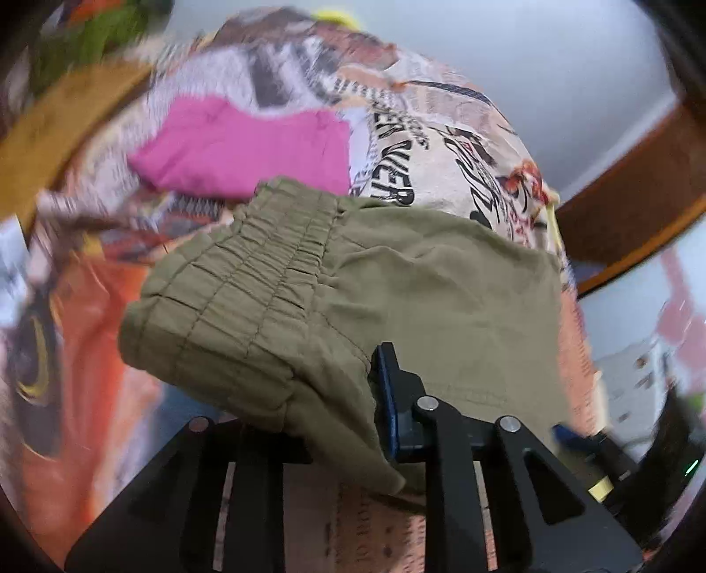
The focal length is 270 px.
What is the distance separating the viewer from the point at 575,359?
0.951 ft

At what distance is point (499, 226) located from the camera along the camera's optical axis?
1.008ft

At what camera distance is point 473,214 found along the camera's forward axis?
0.917 ft

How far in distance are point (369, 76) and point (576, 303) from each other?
1.838 feet

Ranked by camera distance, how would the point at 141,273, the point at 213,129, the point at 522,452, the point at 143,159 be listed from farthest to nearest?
the point at 213,129 > the point at 143,159 > the point at 141,273 > the point at 522,452

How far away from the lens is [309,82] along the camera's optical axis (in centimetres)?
38.3

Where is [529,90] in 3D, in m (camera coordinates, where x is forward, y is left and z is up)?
(1.008, -1.012, 1.117)

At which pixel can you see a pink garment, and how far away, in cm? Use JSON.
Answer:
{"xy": [238, 150], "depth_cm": 24.8}

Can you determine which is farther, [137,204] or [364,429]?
[137,204]

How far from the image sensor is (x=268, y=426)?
0.221 ft

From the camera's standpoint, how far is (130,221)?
0.572ft

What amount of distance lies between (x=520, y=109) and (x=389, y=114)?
4.902 ft

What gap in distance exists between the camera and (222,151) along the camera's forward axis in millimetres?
239

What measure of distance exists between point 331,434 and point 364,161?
28.9cm

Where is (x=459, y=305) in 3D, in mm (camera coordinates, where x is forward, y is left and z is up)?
(161, -66, -13)

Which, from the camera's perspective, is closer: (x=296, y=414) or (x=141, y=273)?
(x=296, y=414)

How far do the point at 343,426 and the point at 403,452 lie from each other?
19 mm

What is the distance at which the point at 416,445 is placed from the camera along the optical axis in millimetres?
63
